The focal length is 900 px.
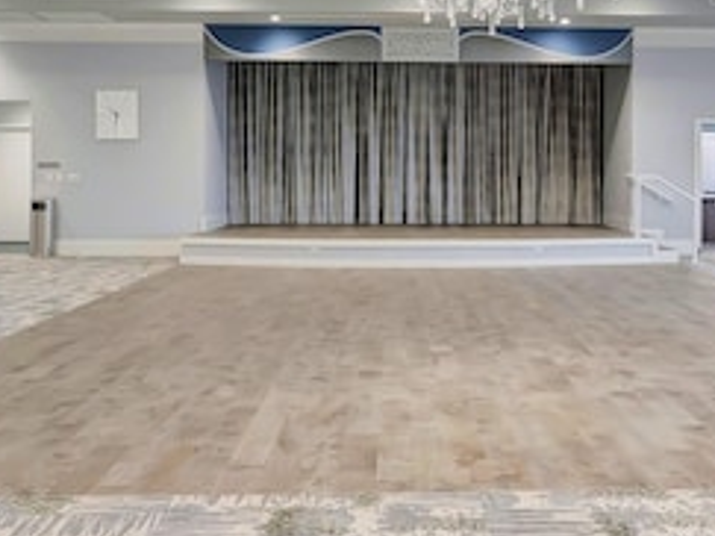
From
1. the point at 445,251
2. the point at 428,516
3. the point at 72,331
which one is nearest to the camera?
the point at 428,516

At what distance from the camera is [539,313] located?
301 inches

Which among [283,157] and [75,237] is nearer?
[75,237]

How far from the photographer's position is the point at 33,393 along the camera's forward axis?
5064 millimetres

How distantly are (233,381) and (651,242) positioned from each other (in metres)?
7.88

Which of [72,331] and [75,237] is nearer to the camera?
[72,331]

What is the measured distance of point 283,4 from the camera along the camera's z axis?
11.8m

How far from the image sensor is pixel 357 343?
21.1ft

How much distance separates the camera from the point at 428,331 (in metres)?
6.90

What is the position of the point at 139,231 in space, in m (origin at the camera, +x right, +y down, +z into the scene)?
(-3.11, -0.58, 13.33)

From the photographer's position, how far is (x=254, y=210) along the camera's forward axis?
52.9ft

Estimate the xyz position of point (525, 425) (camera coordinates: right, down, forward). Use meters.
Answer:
(0.82, 0.74, 4.32)

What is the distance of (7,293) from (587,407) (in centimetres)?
656

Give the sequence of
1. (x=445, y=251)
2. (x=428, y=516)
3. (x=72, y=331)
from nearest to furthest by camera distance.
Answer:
(x=428, y=516) < (x=72, y=331) < (x=445, y=251)

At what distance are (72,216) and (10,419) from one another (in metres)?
9.24

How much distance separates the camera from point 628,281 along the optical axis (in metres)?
9.69

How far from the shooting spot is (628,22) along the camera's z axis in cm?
1225

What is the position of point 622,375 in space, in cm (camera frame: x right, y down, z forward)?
(159, 63, 531)

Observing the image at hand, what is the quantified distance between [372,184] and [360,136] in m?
0.87

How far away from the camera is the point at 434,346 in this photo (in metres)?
6.32

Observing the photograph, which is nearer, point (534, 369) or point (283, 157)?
point (534, 369)

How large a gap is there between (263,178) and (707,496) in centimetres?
1329

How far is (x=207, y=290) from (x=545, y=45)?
260 inches
